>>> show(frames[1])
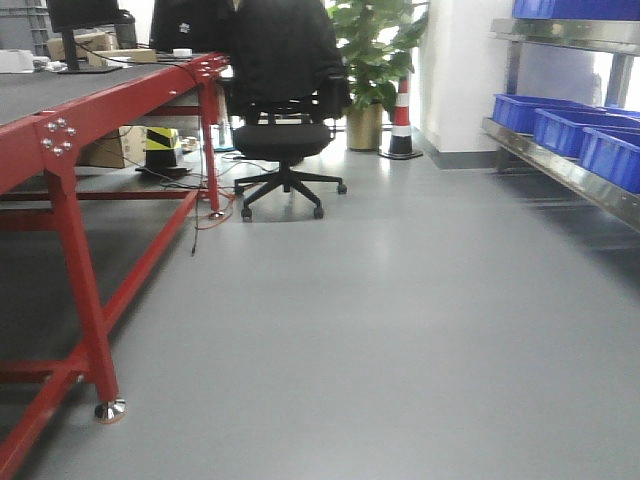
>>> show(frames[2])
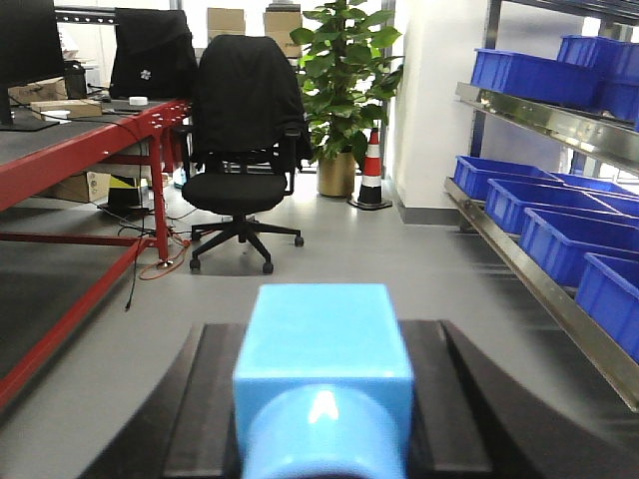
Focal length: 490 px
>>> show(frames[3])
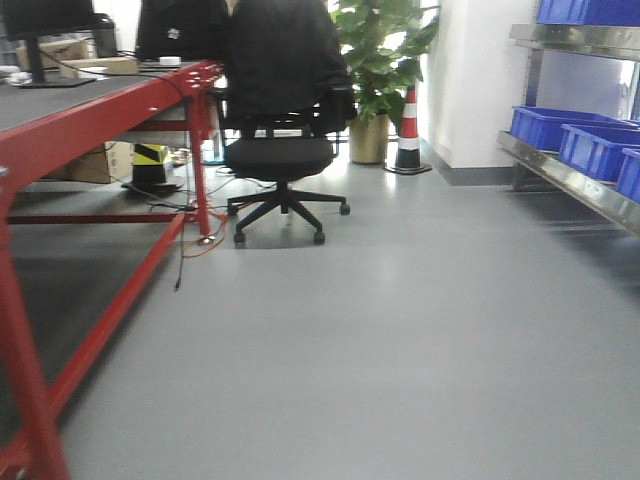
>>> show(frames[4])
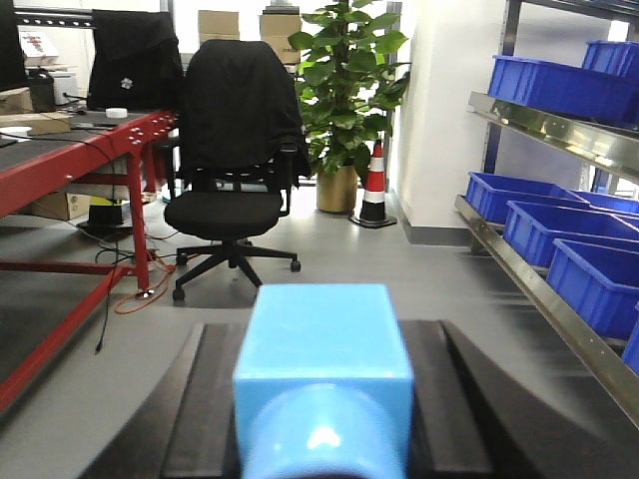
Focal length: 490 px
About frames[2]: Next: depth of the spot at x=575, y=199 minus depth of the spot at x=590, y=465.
Roughly 7.0 ft farther from the camera.
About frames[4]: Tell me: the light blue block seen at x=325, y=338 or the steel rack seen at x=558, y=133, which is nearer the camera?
The light blue block.
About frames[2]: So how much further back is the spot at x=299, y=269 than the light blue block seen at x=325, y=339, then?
It's 7.7 ft farther away.
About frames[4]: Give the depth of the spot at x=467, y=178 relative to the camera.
It's about 8.5 ft away.
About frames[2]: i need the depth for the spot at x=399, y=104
About 10.6 ft from the camera.
